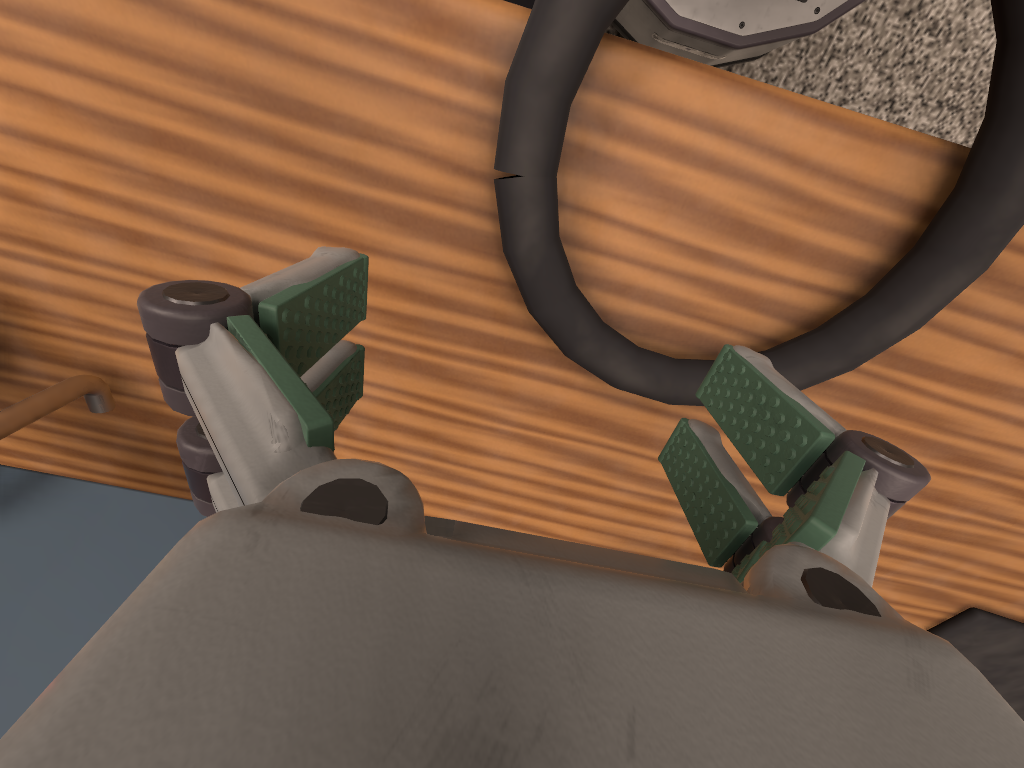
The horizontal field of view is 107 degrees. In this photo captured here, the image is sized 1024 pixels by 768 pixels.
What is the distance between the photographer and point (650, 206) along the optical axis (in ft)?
0.83

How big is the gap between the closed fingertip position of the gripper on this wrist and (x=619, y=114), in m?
0.19

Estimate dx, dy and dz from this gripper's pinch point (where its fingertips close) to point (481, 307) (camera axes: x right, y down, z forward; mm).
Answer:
(-31, -54, 163)

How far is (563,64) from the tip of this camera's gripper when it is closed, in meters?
0.17

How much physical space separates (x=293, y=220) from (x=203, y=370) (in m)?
0.26

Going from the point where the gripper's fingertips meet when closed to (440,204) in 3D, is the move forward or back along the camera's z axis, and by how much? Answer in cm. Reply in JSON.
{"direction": "forward", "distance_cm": 12.7}

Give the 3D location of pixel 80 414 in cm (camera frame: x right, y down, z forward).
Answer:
(-41.1, 2.9, 36.1)

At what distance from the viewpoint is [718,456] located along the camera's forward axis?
119 millimetres

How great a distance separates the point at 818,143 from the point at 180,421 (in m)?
0.55

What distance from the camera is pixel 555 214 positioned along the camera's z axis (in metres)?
0.23

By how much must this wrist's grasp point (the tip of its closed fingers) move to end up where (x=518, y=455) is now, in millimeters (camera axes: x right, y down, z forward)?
(-1, 74, 239)

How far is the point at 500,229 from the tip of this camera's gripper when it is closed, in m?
0.15

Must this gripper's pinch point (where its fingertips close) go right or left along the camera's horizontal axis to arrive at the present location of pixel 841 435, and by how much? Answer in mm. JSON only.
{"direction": "right", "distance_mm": 65}

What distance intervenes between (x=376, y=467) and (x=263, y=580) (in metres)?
0.02

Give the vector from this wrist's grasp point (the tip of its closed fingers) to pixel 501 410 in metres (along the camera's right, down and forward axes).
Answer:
(-0.017, 0.029, 0.212)

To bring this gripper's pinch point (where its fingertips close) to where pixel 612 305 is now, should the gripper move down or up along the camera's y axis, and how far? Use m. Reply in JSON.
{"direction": "up", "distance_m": 0.055}

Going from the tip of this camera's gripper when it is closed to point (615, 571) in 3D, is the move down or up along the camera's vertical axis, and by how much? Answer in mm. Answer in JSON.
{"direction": "down", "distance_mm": 24}

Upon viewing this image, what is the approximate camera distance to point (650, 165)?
0.788ft

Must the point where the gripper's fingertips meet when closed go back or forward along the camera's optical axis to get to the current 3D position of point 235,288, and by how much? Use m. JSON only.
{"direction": "back", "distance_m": 0.057}

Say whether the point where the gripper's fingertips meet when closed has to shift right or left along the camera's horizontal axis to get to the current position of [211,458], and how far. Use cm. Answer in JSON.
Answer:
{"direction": "left", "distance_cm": 6.8}
